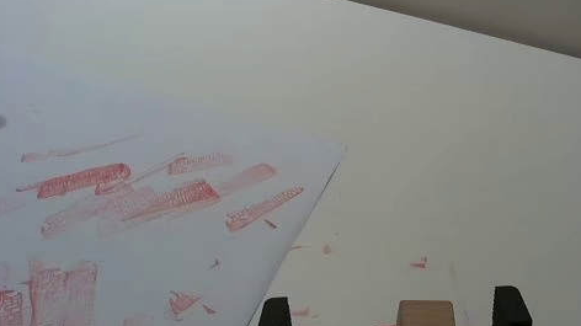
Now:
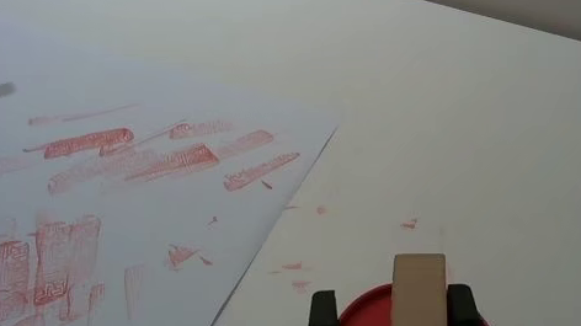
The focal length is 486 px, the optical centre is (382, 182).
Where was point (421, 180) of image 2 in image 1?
[430, 214]
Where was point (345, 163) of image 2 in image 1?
[351, 197]
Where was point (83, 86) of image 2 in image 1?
[78, 118]
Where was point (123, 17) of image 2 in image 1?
[120, 43]
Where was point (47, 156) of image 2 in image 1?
[41, 196]
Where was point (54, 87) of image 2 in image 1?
[49, 120]
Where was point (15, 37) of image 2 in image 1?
[8, 66]
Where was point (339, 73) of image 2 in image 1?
[342, 99]
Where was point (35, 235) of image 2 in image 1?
[28, 284]
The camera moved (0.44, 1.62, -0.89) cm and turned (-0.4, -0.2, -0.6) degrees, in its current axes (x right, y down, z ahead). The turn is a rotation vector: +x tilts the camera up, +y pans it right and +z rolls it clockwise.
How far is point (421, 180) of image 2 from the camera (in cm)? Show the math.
Same point in image 1: (430, 214)
Lens distortion: small
Corrected for the turn = (430, 214) rotated by (0.4, 0.2, 0.6) degrees = (431, 211)
Shift in y = 211 - 180 = 31 px
Pixels from centre = 211 - 182 = 29 px
Depth = (focal length * move down - pixels from centre * move ahead) / shift = (486 * 1.62 - 29 * (-0.89)) / 31 = (787.32 - (-25.81)) / 31 = 813.13 / 31 = 26.2 cm
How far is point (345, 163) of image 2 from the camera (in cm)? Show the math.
Same point in image 1: (351, 197)
Lens distortion: small
Corrected for the turn = (351, 197) rotated by (0.4, 0.2, 0.6) degrees = (353, 193)
Shift in y = 193 - 163 = 30 px
Pixels from centre = 193 - 182 = 11 px
Depth = (focal length * move down - pixels from centre * move ahead) / shift = (486 * 1.62 - 11 * (-0.89)) / 30 = (787.32 - (-9.79)) / 30 = 797.11 / 30 = 26.6 cm
